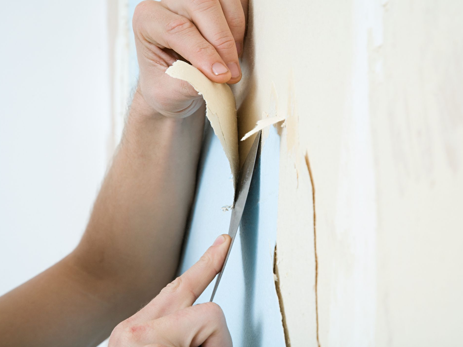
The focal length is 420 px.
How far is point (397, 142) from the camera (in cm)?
17.4
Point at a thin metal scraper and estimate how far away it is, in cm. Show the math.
Position in the image: (240, 200)
Edge pixels: (211, 300), (259, 131)
Apparent size = sqrt((259 - 211)^2 + (300 - 131)^2) = 176 px
Physical size ≈ 13.7 cm
Distance = focal length * physical size / apparent size = 420 * 13.7 / 176 = 32.7 cm
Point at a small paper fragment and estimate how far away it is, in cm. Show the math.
Position in the image: (214, 109)
Edge pixels: (184, 61), (235, 188)
Apparent size = sqrt((235 - 184)^2 + (188 - 61)^2) = 137 px
Physical size ≈ 10.8 cm
Distance = focal length * physical size / apparent size = 420 * 10.8 / 137 = 33.1 cm
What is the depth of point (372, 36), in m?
0.185
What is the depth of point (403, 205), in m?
0.171
